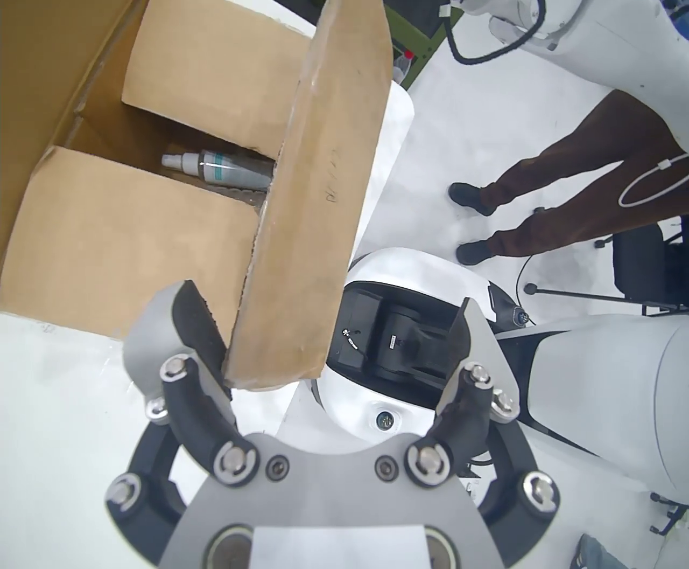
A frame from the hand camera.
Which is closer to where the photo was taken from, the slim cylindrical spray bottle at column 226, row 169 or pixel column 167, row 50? pixel column 167, row 50
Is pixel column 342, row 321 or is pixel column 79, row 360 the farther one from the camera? pixel column 342, row 321
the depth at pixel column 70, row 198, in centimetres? 16.0
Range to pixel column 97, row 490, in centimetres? 28.4
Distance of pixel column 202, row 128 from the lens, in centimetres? 23.5
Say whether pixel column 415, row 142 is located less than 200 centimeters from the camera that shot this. yes
